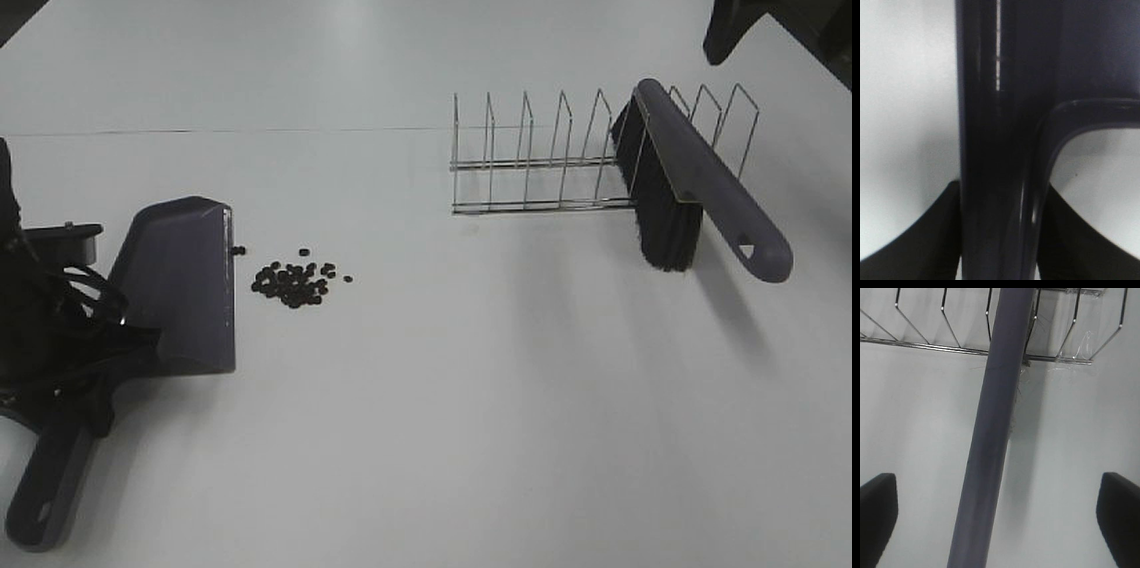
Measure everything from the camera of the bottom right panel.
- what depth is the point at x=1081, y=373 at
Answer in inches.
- approx. 13.4 in
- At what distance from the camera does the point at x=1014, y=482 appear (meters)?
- approx. 0.344 m
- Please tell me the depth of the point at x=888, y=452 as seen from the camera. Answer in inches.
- approx. 13.7 in
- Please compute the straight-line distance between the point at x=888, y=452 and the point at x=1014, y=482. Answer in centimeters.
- approx. 15.3 cm
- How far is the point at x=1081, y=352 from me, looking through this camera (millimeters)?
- approx. 340 mm
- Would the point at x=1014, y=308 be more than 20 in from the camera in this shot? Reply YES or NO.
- NO
